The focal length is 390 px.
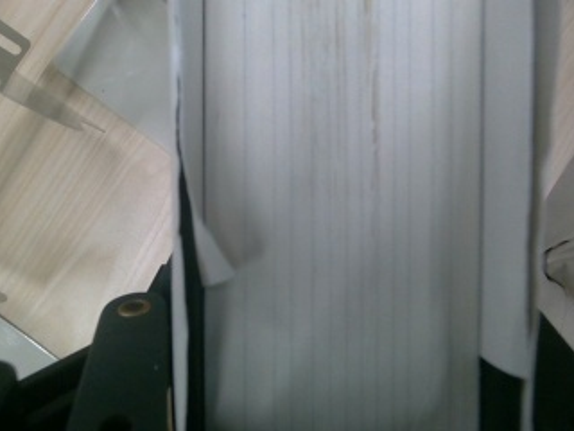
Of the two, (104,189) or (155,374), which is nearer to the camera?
(155,374)

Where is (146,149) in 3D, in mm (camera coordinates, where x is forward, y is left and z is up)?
(274, 102, 47)

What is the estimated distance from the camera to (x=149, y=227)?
27.4 centimetres

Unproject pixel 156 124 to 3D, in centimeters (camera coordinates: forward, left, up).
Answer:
(27.4, 9.4, 6.5)

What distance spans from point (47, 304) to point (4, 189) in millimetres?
89

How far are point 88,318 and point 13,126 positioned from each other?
0.490ft

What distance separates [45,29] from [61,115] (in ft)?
0.229

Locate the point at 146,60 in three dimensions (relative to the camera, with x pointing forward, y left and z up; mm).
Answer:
(273, 102, 112)

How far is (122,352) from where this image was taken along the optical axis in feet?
0.196

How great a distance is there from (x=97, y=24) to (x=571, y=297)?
469 millimetres

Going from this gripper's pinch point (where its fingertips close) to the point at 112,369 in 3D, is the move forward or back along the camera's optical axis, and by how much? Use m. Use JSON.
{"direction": "back", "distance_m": 0.058}

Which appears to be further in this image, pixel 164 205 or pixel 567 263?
pixel 567 263

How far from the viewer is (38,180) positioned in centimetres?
26.8

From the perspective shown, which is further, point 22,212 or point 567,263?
point 567,263

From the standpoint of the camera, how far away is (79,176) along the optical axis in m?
0.270

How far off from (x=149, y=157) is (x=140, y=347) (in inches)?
9.23

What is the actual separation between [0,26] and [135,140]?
0.102m

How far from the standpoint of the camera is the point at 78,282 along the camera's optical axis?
270 mm

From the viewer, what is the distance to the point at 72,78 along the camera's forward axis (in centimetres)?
27.0

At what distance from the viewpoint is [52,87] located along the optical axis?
269 mm

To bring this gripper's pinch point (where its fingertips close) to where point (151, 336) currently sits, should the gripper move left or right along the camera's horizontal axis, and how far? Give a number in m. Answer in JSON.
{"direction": "left", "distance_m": 0.024}

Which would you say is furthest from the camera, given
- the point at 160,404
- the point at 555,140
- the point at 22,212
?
the point at 555,140

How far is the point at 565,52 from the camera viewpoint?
0.971ft

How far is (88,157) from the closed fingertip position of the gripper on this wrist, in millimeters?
219

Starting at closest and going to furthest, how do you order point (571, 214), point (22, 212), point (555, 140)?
point (22, 212) → point (555, 140) → point (571, 214)

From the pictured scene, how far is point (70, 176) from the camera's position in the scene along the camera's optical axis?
0.270m

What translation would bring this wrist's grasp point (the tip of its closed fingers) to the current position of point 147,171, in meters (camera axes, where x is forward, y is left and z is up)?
(0.160, 0.101, 0.039)
